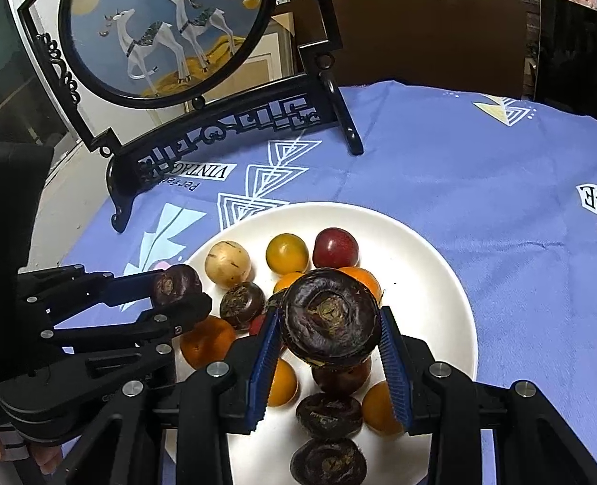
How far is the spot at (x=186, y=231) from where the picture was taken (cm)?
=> 34.7 cm
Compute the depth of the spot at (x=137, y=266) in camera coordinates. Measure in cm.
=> 33.8 cm
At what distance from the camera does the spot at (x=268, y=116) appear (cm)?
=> 38.2 cm
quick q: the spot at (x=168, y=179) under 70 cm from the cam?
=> yes
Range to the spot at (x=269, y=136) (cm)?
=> 41.8 cm
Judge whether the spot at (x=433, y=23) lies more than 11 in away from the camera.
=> yes
